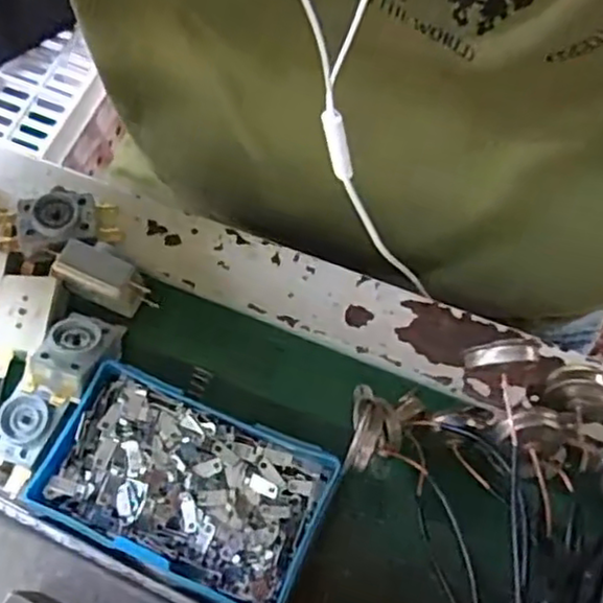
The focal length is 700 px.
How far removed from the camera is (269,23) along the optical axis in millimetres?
293

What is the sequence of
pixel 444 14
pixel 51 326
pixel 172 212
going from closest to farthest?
1. pixel 444 14
2. pixel 51 326
3. pixel 172 212

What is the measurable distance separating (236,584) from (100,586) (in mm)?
53

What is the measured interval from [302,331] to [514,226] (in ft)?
0.352

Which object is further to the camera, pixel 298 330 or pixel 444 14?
pixel 298 330

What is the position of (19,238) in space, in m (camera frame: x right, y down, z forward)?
(-0.136, -0.030, 0.332)

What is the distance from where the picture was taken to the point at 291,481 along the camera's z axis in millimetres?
291

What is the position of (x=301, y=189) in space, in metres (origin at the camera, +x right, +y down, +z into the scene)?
(0.000, -0.055, 0.353)

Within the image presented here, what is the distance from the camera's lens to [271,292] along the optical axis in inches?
13.27

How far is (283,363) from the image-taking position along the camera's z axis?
0.343m

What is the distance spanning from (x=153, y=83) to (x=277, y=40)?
0.079 meters

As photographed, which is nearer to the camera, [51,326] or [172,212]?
[51,326]

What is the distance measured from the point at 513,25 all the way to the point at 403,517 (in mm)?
190

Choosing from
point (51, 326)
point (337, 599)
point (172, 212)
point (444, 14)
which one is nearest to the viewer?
point (444, 14)

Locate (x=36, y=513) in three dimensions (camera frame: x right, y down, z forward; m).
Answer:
(-0.110, 0.088, 0.277)

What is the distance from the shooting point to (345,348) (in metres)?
0.325

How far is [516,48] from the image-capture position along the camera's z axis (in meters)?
0.254

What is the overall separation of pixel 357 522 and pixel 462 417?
0.062 metres

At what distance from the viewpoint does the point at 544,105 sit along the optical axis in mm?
272

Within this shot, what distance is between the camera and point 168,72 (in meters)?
0.335

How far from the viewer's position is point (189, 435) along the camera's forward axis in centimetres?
29.6

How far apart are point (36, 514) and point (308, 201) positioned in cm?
19.6

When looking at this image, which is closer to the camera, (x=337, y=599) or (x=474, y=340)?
(x=337, y=599)
